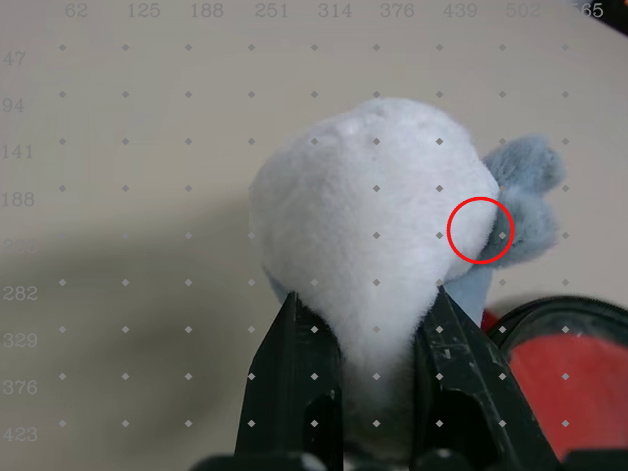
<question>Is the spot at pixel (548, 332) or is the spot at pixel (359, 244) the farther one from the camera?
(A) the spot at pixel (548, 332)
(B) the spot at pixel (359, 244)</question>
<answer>A</answer>
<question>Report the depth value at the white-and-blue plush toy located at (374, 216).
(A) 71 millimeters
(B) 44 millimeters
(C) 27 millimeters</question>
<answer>A</answer>
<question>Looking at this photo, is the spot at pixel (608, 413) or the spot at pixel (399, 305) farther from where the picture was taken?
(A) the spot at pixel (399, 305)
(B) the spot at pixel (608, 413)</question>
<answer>B</answer>
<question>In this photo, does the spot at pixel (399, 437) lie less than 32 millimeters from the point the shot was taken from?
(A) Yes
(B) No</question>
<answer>B</answer>
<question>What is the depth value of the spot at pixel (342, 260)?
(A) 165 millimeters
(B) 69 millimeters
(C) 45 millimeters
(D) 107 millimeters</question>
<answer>B</answer>
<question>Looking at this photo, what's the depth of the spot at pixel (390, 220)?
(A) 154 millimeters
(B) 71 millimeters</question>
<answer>B</answer>
